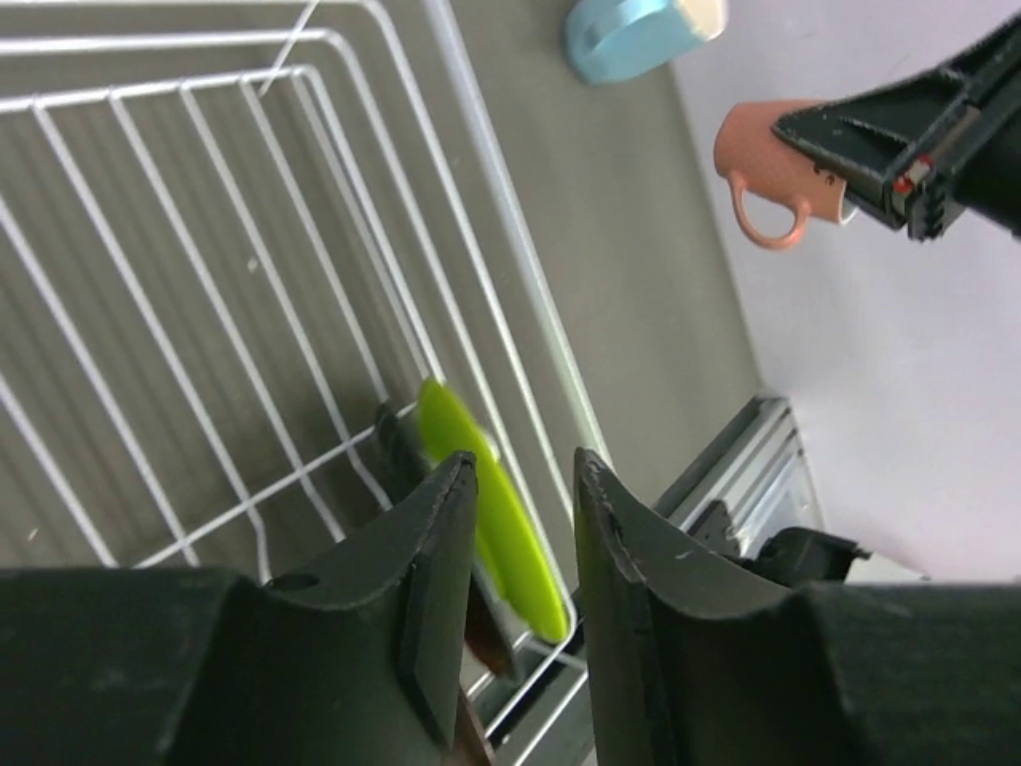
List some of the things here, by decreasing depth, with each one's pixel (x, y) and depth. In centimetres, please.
light blue mug: [607, 40], 48.9 cm
white wire dish rack: [240, 233], 32.3 cm
green plastic utensil: [509, 548], 26.6 cm

